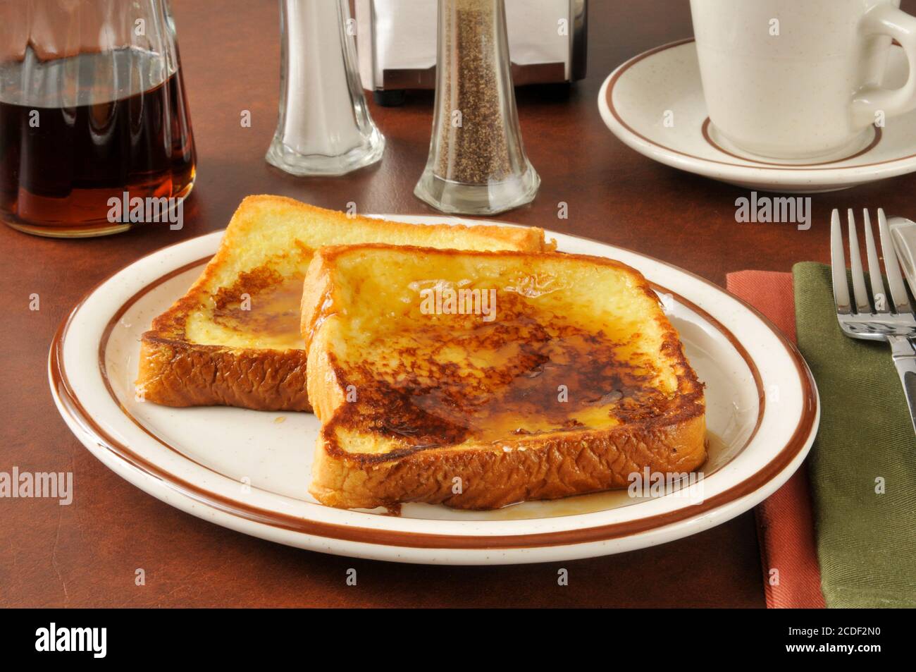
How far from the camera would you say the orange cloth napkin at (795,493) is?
Looks like 53.8 cm.
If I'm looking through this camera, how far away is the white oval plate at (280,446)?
The camera is 56.5 cm from the white oval plate at (280,446).
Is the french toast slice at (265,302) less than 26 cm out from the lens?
No
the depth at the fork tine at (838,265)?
Approximately 64.3 cm.
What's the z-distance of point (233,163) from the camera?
Somewhere near 79.9 cm.
